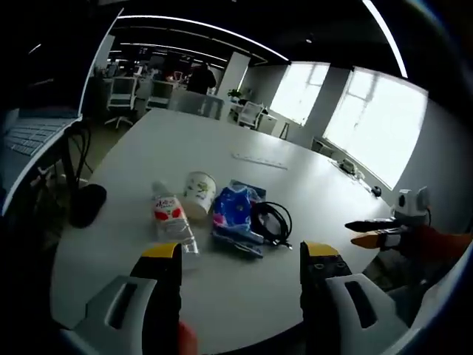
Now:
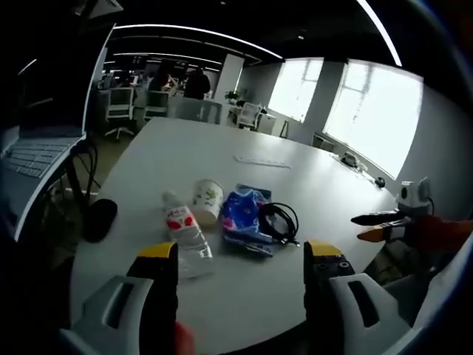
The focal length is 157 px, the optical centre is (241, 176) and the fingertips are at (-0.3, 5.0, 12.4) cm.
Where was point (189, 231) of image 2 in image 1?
[176, 224]
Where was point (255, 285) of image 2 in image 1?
[242, 286]
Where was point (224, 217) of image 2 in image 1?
[215, 212]
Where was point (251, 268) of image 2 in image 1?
[240, 268]
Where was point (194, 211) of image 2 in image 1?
[183, 203]
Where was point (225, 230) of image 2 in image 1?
[215, 226]
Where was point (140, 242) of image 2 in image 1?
[125, 231]
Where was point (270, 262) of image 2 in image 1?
[261, 262]
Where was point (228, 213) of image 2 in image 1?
[219, 208]
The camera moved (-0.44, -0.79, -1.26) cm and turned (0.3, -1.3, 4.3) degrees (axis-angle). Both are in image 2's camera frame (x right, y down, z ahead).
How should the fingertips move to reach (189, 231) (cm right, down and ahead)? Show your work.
Same point in image 1: (176, 224)
Lens distortion: small
With the camera's turn undone = (176, 224) rotated by (-0.3, 1.3, -4.3) degrees = (184, 229)
Parallax in x = 184 - 189 = -5 px, too small to triangulate
Estimated depth ≈ 21.7 cm
Right of the camera ≈ -7.8 cm
Down from the camera ≈ 8.4 cm
From the fingertips = (right, down, depth) - fingertips = (-7.8, 8.4, 21.7) - (-0.3, 5.0, 12.4) = (-7.5, 3.4, 9.3) cm
Between the fingers? no
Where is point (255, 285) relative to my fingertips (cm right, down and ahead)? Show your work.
Same point in image 1: (242, 286)
Lens distortion: too large to triangulate
Estimated depth ≈ 21.3 cm
Right of the camera ≈ 2.4 cm
Down from the camera ≈ 18.2 cm
From the fingertips = (right, down, depth) - fingertips = (2.4, 18.2, 21.3) - (-0.3, 5.0, 12.4) = (2.7, 13.2, 8.9) cm
Between the fingers? no
